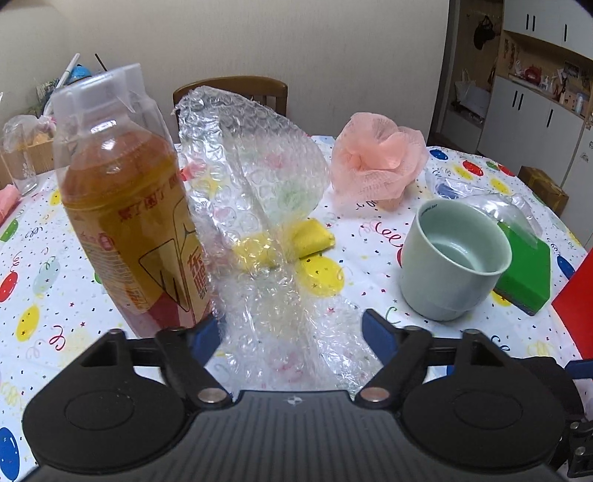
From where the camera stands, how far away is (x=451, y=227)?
0.723ft

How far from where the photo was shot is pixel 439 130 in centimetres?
261.7

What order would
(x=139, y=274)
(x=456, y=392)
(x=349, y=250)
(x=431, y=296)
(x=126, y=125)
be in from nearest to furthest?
1. (x=456, y=392)
2. (x=126, y=125)
3. (x=139, y=274)
4. (x=431, y=296)
5. (x=349, y=250)

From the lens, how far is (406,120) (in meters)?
1.118

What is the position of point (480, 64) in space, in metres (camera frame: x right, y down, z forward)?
(1.923, -1.884, 1.901)

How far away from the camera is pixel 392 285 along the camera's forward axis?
9.31 inches

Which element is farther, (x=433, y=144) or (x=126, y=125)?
(x=433, y=144)

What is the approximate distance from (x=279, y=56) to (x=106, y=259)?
1.062 meters

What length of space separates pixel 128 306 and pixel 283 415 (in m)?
0.123

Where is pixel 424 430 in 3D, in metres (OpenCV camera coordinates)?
(0.027, 0.038, 0.044)

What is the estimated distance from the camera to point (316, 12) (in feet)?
2.504

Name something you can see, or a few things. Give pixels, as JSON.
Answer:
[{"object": "crumpled clear bubble wrap sheet", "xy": [256, 207]}]

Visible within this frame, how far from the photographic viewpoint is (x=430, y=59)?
2.980 feet

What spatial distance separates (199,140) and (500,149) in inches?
100.84

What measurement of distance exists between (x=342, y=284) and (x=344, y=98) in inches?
40.77

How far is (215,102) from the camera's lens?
152mm

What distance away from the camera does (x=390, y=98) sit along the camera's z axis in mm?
1038

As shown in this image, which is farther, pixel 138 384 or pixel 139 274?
pixel 139 274
